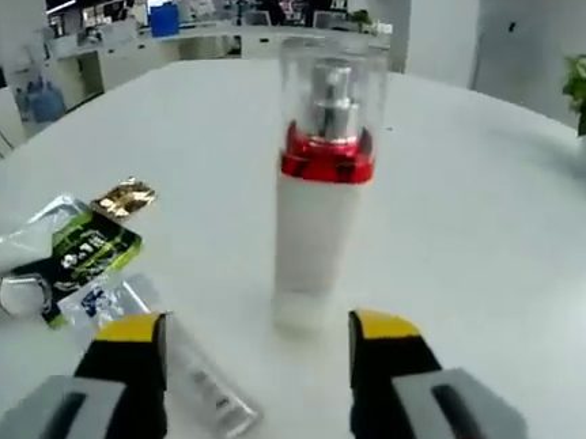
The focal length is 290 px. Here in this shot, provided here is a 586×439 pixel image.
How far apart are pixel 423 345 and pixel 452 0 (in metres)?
2.778

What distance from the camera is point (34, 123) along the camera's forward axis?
228.2 cm

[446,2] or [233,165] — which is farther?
[446,2]

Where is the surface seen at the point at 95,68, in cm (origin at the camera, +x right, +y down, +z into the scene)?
(-254.6, -194.1, 267.9)

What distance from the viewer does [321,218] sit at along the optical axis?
116 mm

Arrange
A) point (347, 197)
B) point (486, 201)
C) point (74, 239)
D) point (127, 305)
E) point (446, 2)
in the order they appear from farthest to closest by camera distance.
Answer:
point (446, 2) > point (486, 201) > point (74, 239) > point (127, 305) > point (347, 197)

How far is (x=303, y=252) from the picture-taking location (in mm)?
130

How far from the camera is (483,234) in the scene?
262 millimetres

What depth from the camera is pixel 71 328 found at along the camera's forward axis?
0.499ft

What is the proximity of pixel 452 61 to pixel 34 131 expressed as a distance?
4433mm

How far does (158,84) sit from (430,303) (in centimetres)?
76.5

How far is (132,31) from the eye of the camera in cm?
205.4

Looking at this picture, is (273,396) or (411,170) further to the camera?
(411,170)

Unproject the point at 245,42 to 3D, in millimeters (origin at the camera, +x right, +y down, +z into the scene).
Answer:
(-343, -1383, 1908)

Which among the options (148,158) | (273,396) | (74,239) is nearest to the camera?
(273,396)

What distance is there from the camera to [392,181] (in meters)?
0.328

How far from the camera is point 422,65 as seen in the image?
209.8cm

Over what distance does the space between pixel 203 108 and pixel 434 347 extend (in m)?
0.516

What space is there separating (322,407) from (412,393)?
0.344ft

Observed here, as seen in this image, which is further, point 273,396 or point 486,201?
point 486,201

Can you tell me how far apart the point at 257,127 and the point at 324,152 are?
1.148ft

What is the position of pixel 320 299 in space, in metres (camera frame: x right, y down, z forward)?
(0.016, 0.045, 0.155)

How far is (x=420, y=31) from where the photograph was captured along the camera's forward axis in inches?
74.26
